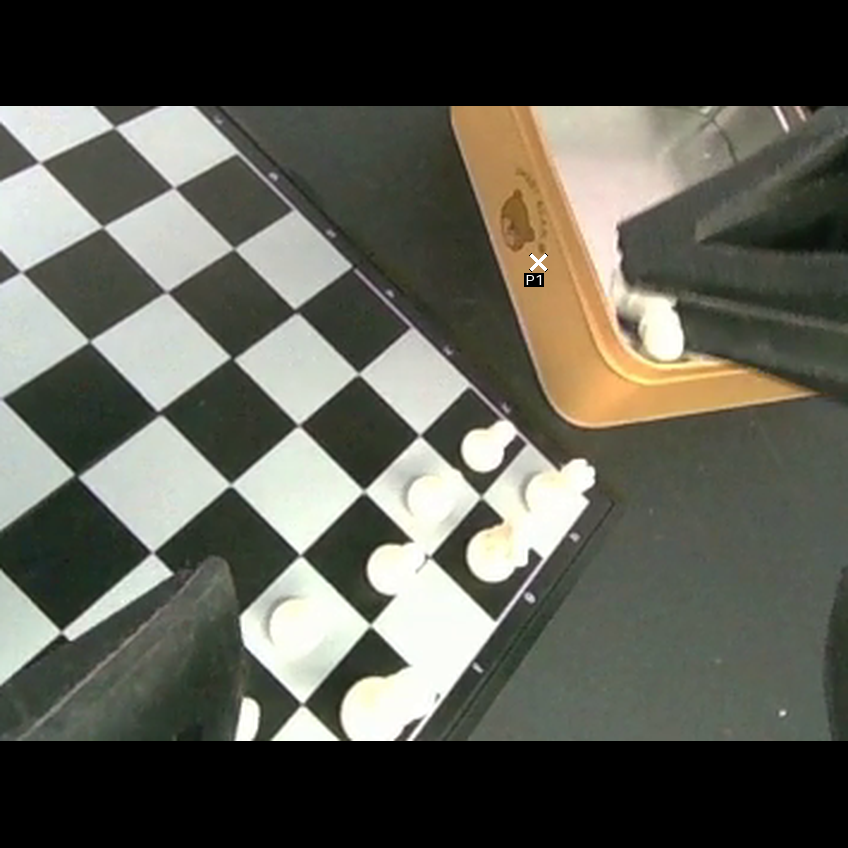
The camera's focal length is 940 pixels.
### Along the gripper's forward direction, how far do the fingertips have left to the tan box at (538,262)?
The tan box at (538,262) is 292 mm ahead.

